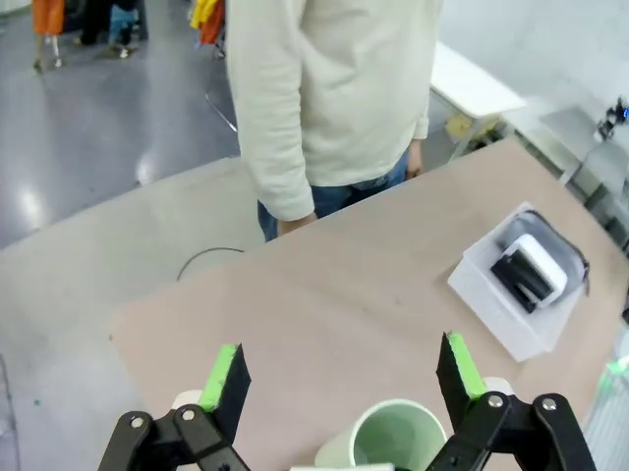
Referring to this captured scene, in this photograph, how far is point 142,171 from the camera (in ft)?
6.053

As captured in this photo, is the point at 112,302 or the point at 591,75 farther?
the point at 591,75

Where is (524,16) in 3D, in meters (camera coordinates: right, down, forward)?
(1.821, -2.137, 2.314)

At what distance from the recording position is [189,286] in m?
0.466

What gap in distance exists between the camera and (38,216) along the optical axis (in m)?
1.473

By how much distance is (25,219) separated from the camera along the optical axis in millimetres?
1435

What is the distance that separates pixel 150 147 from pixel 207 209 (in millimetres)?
665

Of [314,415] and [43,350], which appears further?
[43,350]

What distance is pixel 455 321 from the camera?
0.541m

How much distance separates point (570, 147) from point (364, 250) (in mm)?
1684

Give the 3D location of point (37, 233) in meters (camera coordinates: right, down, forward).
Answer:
(-1.462, -0.105, 1.417)

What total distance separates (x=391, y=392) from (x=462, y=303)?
0.214m

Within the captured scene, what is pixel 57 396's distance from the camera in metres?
1.042

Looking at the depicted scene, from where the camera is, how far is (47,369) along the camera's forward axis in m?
1.085

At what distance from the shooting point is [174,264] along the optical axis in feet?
5.062

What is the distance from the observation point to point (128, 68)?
100.12 inches

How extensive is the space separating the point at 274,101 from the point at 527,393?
1.947 ft

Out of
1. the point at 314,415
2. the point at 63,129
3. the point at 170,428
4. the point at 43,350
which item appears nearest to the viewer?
the point at 170,428

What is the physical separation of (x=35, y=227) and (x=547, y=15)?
3987 mm

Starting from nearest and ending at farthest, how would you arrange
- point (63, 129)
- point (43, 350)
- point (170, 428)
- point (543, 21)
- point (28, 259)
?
1. point (170, 428)
2. point (43, 350)
3. point (28, 259)
4. point (63, 129)
5. point (543, 21)

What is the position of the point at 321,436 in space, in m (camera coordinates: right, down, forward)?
(0.000, 0.220, 0.388)

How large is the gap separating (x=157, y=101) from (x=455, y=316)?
259.8 centimetres

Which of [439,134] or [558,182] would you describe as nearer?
[558,182]
